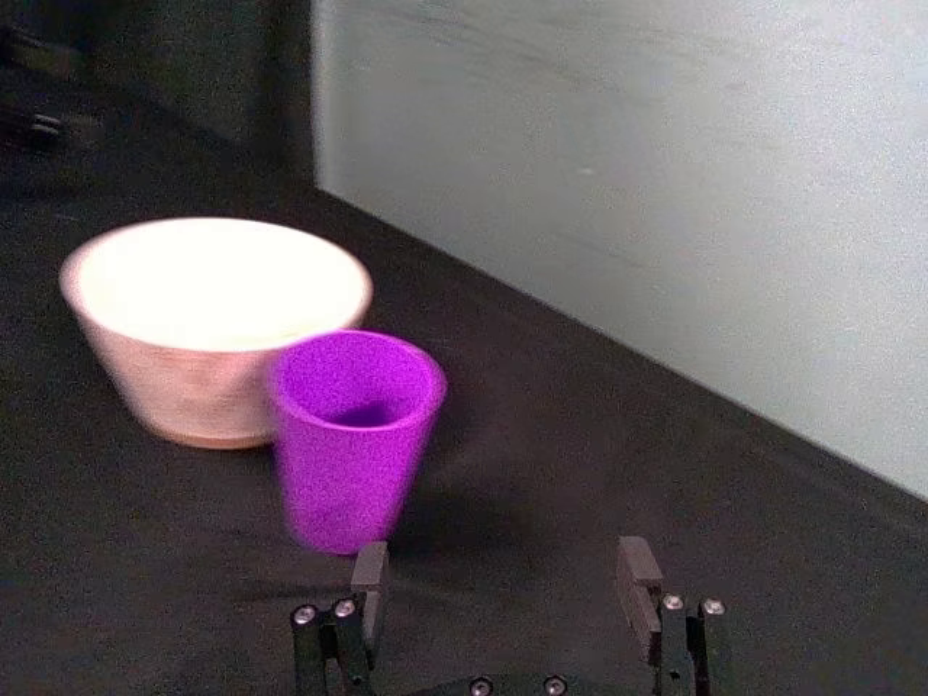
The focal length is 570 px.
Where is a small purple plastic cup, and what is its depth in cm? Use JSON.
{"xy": [355, 395], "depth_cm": 25.8}
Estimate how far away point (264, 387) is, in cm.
25.2
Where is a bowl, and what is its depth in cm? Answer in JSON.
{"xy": [189, 305], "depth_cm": 33.0}
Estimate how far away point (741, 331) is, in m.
0.70
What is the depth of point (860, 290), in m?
0.61
